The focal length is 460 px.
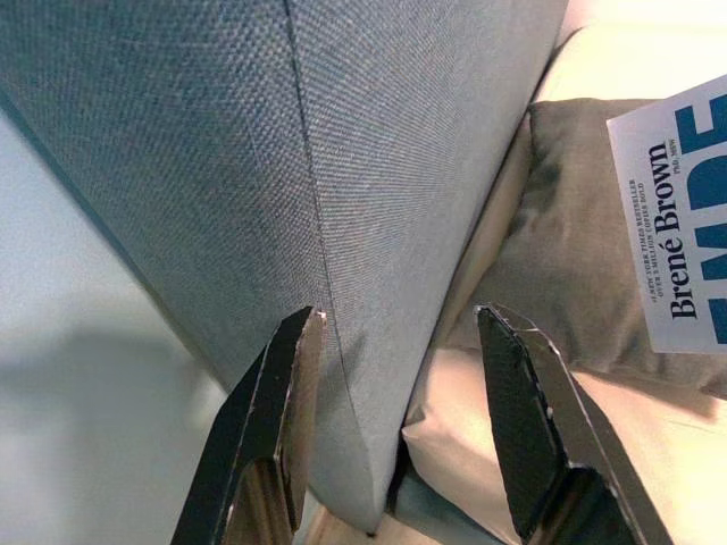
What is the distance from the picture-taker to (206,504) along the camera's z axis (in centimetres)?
6.3

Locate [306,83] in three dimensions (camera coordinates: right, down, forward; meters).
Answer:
(-0.014, -0.043, 0.106)

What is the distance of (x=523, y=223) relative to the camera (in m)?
0.447

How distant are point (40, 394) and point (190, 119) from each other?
0.142 m

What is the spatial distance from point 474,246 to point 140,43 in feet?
1.398

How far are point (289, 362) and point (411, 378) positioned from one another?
0.351 metres

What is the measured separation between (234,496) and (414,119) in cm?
14.5

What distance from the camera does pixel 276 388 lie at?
0.079 meters

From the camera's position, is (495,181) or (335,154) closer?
(335,154)

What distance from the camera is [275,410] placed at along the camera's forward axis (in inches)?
2.96

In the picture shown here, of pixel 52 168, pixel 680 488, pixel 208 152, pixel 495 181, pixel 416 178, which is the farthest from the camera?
pixel 495 181

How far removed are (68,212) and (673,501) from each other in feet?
1.458

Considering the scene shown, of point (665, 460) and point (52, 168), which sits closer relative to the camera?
point (52, 168)

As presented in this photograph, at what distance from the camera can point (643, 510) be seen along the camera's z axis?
2.52 inches

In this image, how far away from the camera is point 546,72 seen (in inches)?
30.33

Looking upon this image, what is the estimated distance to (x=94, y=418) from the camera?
0.209m

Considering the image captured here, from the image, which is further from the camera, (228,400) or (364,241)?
(364,241)

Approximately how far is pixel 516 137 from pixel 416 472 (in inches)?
16.59

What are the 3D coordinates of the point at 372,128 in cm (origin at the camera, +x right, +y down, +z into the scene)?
(0.1, -4.5, 14.5)

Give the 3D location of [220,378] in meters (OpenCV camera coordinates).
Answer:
(-0.092, 0.065, 0.293)

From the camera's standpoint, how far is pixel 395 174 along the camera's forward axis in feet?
0.589

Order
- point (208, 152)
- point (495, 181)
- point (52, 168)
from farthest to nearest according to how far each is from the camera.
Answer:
point (495, 181)
point (52, 168)
point (208, 152)

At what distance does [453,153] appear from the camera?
0.249 meters
